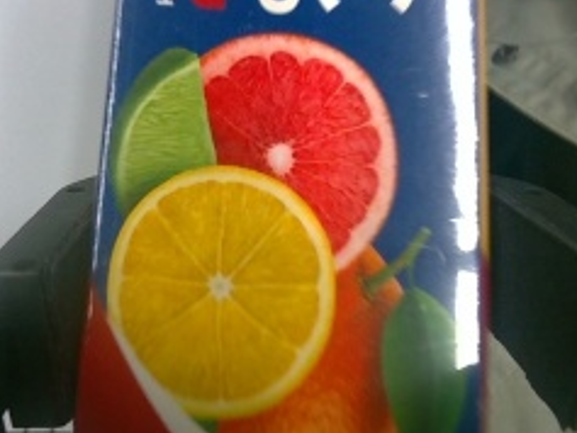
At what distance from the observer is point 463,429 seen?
7.4 cm

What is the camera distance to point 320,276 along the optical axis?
0.077 metres

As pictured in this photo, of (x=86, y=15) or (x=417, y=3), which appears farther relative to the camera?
(x=86, y=15)

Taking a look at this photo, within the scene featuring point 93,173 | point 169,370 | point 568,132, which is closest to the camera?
point 169,370

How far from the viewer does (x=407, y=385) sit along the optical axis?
0.245 feet

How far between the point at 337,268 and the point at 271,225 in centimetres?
1.1

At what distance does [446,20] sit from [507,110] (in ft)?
1.002

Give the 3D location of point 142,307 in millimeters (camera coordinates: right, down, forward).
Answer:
(-22, 13, 77)

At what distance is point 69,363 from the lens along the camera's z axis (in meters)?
0.079

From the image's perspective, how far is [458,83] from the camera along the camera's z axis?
0.080 meters

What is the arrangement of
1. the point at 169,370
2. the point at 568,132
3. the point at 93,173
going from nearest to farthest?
the point at 169,370 < the point at 93,173 < the point at 568,132

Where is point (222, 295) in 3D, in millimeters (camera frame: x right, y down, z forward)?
(-10, 12, 76)

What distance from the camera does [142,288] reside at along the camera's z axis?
3.03 inches

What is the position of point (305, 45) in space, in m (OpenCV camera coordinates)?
(0.002, -0.026, 0.081)

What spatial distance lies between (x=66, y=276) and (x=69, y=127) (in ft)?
0.720

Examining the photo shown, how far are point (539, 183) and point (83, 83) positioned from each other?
279 millimetres

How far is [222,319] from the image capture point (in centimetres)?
7.6

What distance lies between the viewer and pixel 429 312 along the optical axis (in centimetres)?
7.6

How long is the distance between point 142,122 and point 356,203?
0.113ft

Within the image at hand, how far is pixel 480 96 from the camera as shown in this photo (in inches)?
3.17

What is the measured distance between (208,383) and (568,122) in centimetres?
32.6

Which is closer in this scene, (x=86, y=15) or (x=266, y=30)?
(x=266, y=30)

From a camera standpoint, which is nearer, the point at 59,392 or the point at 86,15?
the point at 59,392
